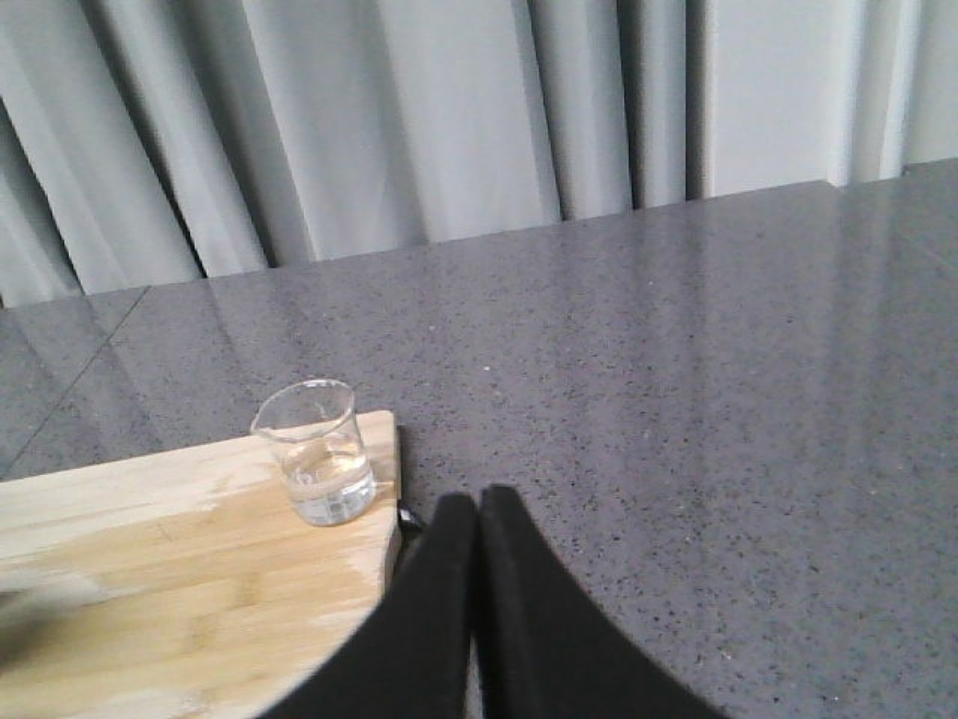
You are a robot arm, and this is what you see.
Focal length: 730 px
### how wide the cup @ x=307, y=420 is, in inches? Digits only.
1.6

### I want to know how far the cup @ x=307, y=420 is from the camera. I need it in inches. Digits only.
14.7

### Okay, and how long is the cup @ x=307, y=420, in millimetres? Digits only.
76

